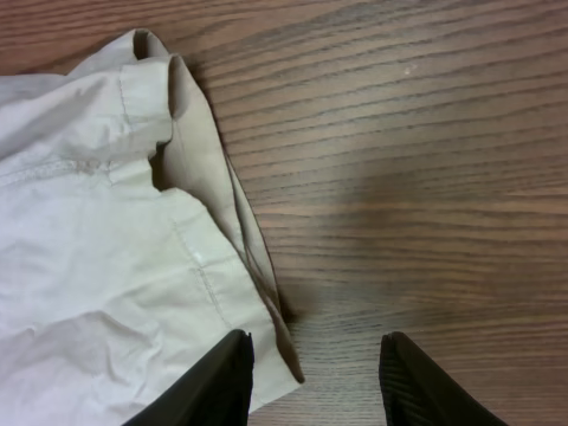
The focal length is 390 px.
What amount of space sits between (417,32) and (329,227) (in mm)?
129

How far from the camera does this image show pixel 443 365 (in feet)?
0.817

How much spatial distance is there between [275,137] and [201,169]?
2.11 inches

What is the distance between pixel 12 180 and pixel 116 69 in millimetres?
115

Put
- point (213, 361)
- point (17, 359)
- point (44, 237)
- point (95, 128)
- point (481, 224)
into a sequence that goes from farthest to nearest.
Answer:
1. point (17, 359)
2. point (44, 237)
3. point (95, 128)
4. point (481, 224)
5. point (213, 361)

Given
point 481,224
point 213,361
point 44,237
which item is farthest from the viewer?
point 44,237

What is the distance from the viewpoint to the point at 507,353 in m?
0.239

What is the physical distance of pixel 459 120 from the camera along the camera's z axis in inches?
8.72

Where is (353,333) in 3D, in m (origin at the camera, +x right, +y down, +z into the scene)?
(0.048, 0.082, 0.258)

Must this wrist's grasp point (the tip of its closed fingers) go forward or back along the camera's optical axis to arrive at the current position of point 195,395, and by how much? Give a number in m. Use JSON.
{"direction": "back", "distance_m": 0.031}

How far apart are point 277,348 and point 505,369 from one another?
0.497 feet

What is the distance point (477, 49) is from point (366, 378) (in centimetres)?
22.2

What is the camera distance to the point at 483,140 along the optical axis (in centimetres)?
22.0

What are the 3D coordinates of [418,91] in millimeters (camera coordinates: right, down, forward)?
(81, -73, 224)

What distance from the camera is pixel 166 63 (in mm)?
238

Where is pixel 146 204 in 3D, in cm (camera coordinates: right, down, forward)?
(-9.3, -0.6, 26.9)

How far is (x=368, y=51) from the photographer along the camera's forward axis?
226 mm

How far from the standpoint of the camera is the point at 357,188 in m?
0.241

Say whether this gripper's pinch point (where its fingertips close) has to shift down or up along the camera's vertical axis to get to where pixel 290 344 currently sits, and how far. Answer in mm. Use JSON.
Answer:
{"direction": "down", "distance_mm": 55}

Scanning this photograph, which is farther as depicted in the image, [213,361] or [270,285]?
[270,285]

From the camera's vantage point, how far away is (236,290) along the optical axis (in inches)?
10.32

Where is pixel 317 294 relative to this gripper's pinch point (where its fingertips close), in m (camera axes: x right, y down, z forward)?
(0.016, 0.020, 0.164)

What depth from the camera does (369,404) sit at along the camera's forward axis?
26.5 centimetres

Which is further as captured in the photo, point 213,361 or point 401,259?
point 401,259

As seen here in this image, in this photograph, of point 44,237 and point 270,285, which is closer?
point 270,285

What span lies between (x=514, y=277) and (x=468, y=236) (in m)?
0.040

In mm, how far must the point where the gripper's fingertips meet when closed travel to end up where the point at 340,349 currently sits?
181
